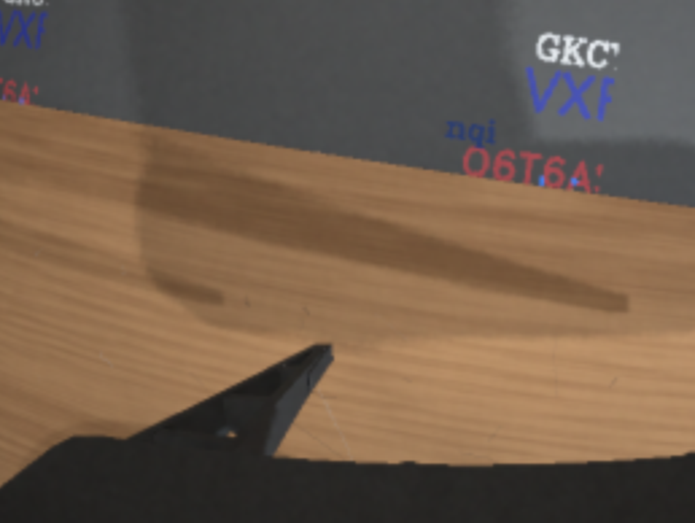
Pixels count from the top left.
- proximity winner the surface at 639,63 vs the surface at 305,206: the surface at 639,63
- viewer distance to the surface at 297,341: 7.8 inches
- lens-to-surface at 510,198 distance: 6.9 inches
- the surface at 602,273 depth from viewpoint: 6.8 inches
- camera range to the surface at 343,273: 7.5 inches
- camera depth of the surface at 483,327: 7.2 inches
- measured distance the surface at 305,206 to the surface at 639,63: 3.7 inches
